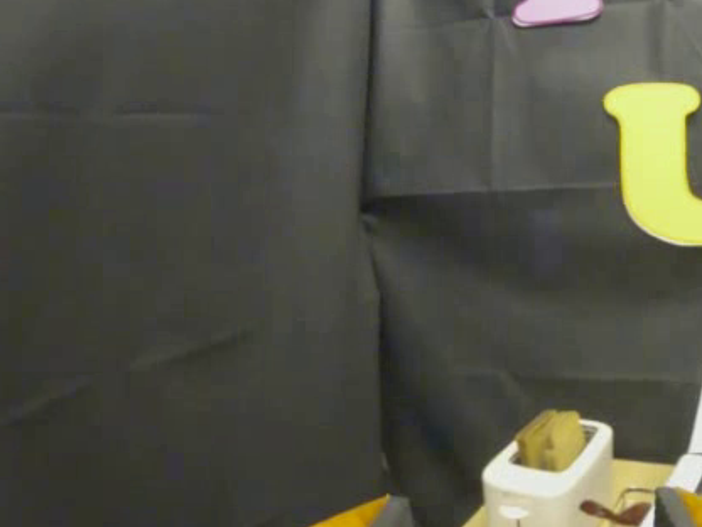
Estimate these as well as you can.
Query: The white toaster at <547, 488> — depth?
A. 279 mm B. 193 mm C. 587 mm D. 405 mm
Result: C
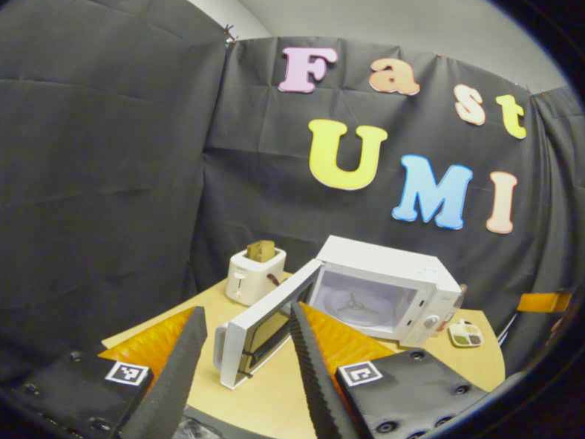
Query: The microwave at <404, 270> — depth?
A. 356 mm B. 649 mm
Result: B
